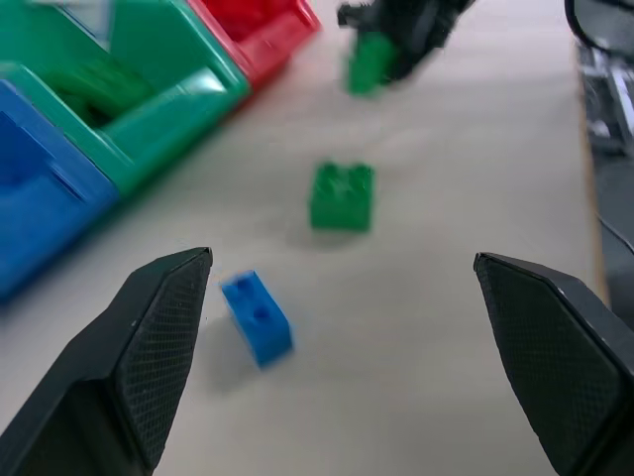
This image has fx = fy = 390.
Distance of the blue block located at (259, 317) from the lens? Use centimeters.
14.8
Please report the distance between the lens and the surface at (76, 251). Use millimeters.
202
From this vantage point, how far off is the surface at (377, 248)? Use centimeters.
19.6
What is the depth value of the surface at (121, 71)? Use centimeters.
27.9
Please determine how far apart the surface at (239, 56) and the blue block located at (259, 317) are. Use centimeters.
20.0
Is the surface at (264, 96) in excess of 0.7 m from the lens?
No
